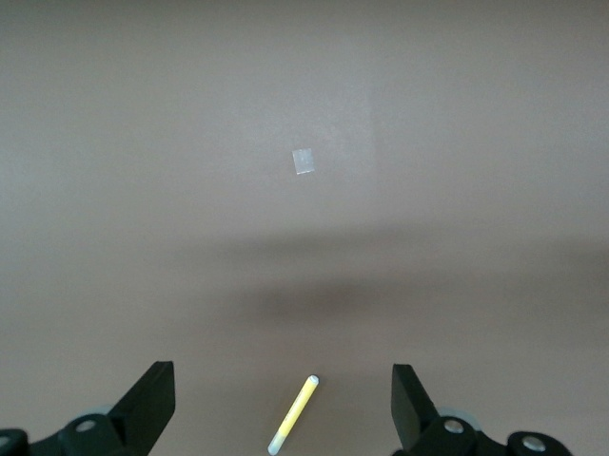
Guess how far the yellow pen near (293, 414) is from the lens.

Depth: 51.8 cm.

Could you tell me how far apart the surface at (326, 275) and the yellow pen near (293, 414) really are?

roughly 20.6 cm

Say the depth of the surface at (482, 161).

The surface at (482, 161) sits about 46.4 cm away.

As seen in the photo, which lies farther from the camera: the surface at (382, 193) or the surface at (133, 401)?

The surface at (382, 193) is deeper.

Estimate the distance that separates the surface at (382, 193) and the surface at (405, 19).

About 21.0 cm.

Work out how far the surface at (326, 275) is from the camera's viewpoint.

49.4 cm, roughly.

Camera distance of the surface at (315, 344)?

Approximately 51.0 cm.

